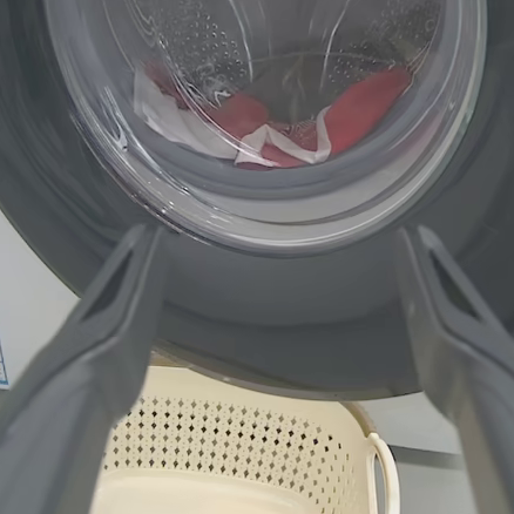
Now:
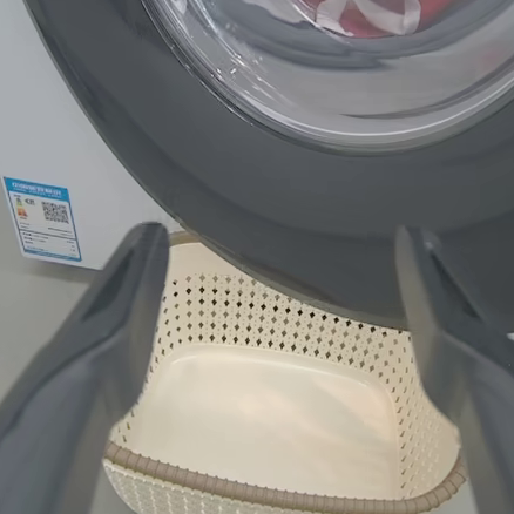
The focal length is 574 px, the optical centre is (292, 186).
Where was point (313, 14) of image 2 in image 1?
[238, 146]
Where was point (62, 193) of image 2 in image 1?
out of view
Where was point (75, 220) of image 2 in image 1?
[2, 343]
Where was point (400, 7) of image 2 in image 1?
[313, 142]
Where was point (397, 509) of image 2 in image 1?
out of view
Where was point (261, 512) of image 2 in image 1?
out of view
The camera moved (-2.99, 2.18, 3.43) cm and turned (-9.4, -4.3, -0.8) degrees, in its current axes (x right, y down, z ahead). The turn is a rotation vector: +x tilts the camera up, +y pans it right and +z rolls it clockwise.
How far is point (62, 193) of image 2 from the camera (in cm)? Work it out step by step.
Same point in image 1: out of view, so can't triangulate
Estimated depth ≈ 55.5 cm
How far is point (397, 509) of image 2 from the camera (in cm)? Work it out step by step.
Same point in image 1: out of view, so can't triangulate
Estimated depth ≈ 35.7 cm
